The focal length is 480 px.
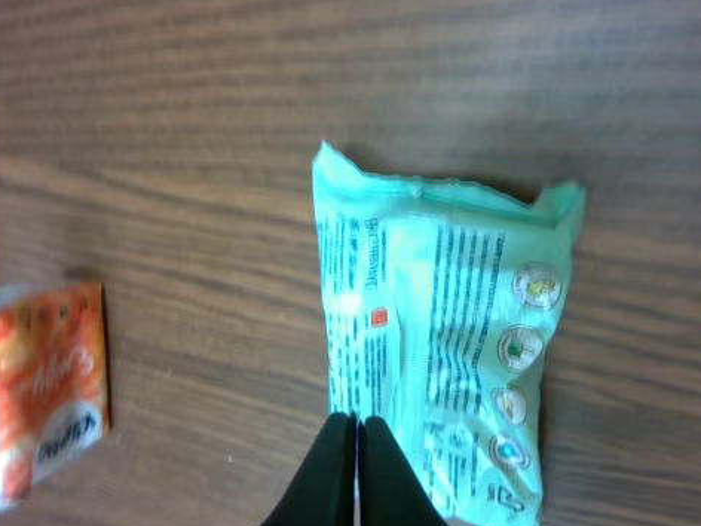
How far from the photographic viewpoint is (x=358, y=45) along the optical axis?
0.508ft

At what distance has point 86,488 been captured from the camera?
0.789 feet

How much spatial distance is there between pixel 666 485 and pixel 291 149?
0.17 meters

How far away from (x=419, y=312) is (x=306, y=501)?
3.48 inches

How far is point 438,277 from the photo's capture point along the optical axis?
13.9 cm

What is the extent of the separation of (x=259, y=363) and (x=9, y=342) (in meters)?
0.09

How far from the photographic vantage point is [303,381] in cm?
18.7

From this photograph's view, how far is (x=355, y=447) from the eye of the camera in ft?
0.28

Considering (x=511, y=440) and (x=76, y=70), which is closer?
(x=511, y=440)

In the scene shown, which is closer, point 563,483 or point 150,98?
point 563,483

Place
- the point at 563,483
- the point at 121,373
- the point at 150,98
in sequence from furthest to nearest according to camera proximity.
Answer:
1. the point at 121,373
2. the point at 150,98
3. the point at 563,483

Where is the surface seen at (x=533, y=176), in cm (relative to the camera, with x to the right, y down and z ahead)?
(5.6, -2.6, 14.5)

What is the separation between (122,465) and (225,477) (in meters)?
0.06

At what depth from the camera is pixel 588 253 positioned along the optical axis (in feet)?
0.47

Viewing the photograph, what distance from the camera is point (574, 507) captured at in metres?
0.16

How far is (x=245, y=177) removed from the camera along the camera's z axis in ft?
0.58

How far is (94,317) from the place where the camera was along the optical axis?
0.21m

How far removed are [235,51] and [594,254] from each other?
0.451 feet

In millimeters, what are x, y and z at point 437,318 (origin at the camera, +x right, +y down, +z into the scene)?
(26, 16, 143)

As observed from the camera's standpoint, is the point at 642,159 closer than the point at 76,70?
Yes

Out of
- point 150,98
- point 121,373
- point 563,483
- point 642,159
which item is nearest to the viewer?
point 642,159

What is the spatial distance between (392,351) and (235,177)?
0.283ft

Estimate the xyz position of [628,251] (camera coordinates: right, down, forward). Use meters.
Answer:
(0.083, -0.003, 0.140)
